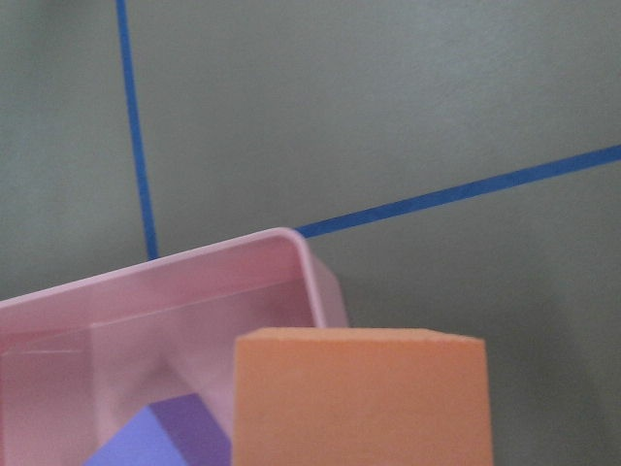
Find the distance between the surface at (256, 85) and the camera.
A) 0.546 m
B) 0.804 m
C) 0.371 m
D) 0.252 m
C
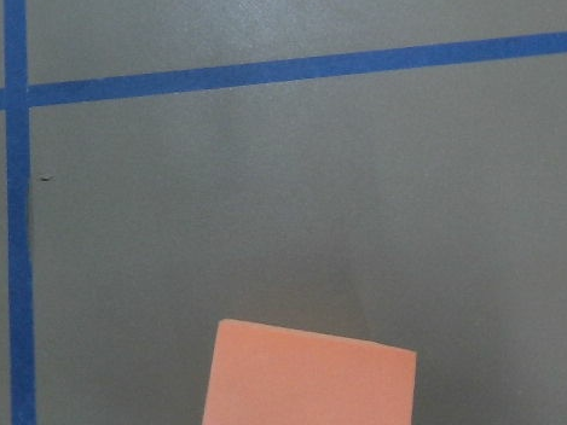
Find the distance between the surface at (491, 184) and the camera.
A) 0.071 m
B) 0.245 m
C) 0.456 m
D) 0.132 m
B
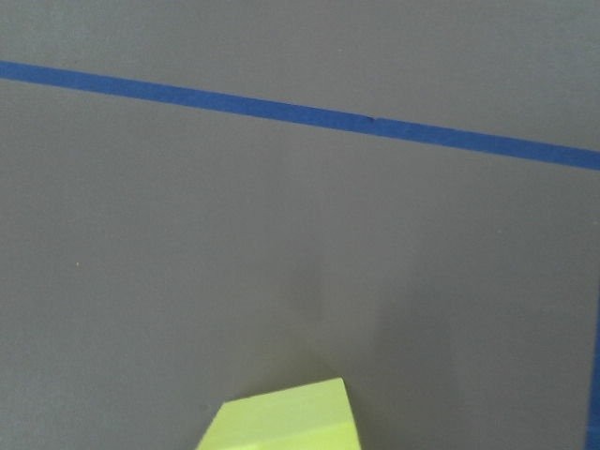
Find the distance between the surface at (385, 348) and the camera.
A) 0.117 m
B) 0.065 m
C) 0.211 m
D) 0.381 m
C
